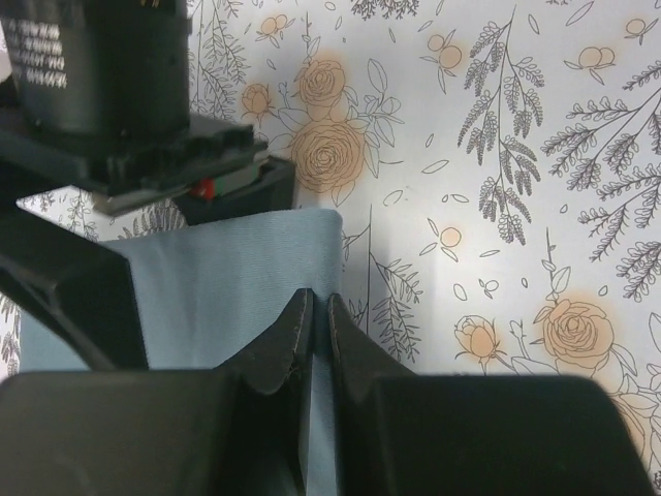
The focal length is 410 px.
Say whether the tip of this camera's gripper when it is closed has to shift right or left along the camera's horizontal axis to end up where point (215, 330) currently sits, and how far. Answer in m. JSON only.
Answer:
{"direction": "left", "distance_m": 0.047}

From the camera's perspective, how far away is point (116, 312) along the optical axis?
0.395 ft

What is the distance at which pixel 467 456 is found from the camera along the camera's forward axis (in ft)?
0.097

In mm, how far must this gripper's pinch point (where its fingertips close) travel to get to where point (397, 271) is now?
59

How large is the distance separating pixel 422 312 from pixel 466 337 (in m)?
0.022

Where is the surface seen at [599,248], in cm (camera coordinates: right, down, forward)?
(11.6, -0.1, 16.8)

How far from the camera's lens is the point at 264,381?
70mm

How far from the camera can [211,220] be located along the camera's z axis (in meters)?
0.195

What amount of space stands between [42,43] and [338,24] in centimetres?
15.1

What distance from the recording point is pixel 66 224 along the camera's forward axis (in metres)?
0.270

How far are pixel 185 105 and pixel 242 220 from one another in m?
0.054

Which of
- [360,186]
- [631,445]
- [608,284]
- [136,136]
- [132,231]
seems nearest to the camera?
[631,445]

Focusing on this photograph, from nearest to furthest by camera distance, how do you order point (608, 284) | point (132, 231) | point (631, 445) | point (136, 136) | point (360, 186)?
1. point (631, 445)
2. point (136, 136)
3. point (608, 284)
4. point (360, 186)
5. point (132, 231)

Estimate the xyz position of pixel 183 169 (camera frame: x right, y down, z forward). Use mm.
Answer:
(-45, -26, 131)

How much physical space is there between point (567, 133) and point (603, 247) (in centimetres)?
5.2

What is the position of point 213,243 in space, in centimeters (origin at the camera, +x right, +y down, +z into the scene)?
(-5.0, -0.4, 18.6)

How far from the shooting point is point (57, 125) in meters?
0.125

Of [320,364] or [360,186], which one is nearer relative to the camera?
[320,364]

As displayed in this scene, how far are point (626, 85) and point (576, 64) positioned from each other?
0.022 meters

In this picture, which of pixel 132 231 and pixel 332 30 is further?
pixel 132 231

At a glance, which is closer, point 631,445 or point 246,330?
point 631,445

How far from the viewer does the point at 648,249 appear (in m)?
0.162

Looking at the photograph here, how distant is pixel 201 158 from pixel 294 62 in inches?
4.47

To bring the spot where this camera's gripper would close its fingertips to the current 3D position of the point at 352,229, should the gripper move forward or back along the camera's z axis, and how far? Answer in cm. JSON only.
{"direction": "forward", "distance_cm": 5.5}

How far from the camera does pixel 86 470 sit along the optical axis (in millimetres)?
29

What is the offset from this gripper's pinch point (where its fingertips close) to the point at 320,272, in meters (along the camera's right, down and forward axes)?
(0.001, -0.010, 0.002)

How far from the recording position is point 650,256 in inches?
6.37
